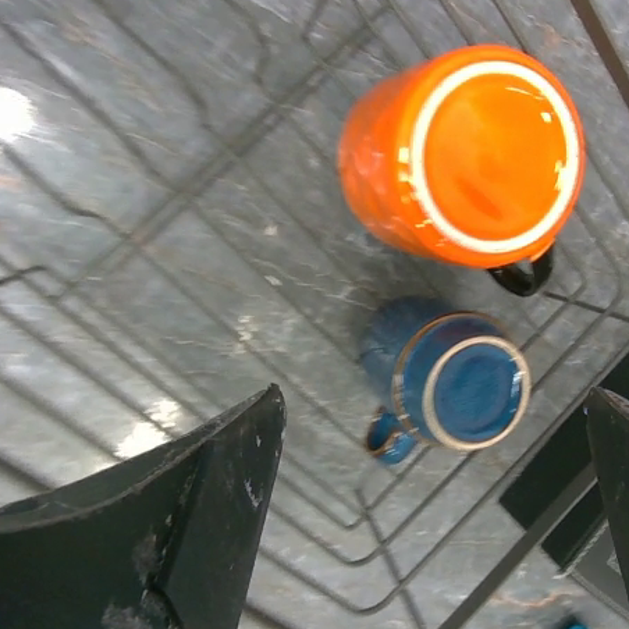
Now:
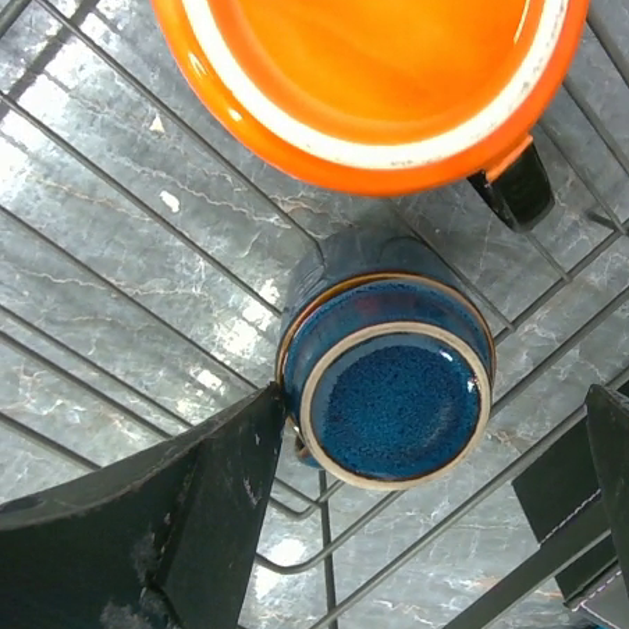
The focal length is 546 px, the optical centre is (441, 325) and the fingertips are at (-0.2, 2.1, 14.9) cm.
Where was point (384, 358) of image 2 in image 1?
[471, 360]
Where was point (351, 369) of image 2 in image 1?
[453, 367]
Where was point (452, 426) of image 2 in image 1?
[505, 405]
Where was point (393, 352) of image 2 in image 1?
[476, 356]
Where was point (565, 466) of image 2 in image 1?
[539, 478]
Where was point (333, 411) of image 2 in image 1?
[442, 394]
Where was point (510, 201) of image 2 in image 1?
[518, 280]
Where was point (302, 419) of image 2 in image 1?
[425, 402]
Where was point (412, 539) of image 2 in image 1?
[422, 556]
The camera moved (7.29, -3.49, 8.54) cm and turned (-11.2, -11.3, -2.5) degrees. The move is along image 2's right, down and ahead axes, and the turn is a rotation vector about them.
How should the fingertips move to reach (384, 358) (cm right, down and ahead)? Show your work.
Match in image 1: (471, 360)
Lens distortion: small
Corrected for the turn = (471, 360) rotated by (11.2, 11.3, 2.5) degrees = (583, 256)
Shift in x = 583 − 384 = 199 px
Pixels from centre = 583 − 441 = 142 px
Depth = (focal length × move right − pixels from centre × move ahead) ÷ shift = (546 × 7.29 − 142 × 8.54) ÷ 199 = (3980.34 − 1212.68) ÷ 199 = 2767.66 ÷ 199 = 13.9 cm
Right of the camera = (x − centre x) × depth ÷ focal length = (384 − 441) × 13.9 ÷ 546 = -1.5 cm
Down from the camera = (y − centre y) × depth ÷ focal length = (358 − 325) × 13.9 ÷ 546 = 0.8 cm
From the fingertips = (right, down, depth) − fingertips = (-1.5, 0.8, 13.9) − (-0.2, 2.1, 14.9) = (-1.3, -1.3, -1.0) cm
Would the fingertips close on that exact spot? maybe
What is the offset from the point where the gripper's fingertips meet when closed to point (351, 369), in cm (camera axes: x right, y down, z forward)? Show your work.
Match in image 1: (453, 367)
Lens distortion: small
Corrected for the turn = (453, 367) rotated by (11.2, 11.3, 2.5) degrees = (564, 262)
Shift in x = 564 − 351 = 213 px
Pixels from centre = 564 − 441 = 123 px
Depth = (focal length × move right − pixels from centre × move ahead) ÷ shift = (546 × 7.29 − 123 × 8.54) ÷ 213 = (3980.34 − 1050.42) ÷ 213 = 2929.92 ÷ 213 = 13.8 cm
Right of the camera = (x − centre x) × depth ÷ focal length = (351 − 441) × 13.8 ÷ 546 = -2.3 cm
Down from the camera = (y − centre y) × depth ÷ focal length = (369 − 325) × 13.8 ÷ 546 = 1.1 cm
From the fingertips = (right, down, depth) − fingertips = (-2.3, 1.1, 13.8) − (-0.2, 2.1, 14.9) = (-2.1, -1.0, -1.1) cm
Would the fingertips close on that exact spot? maybe
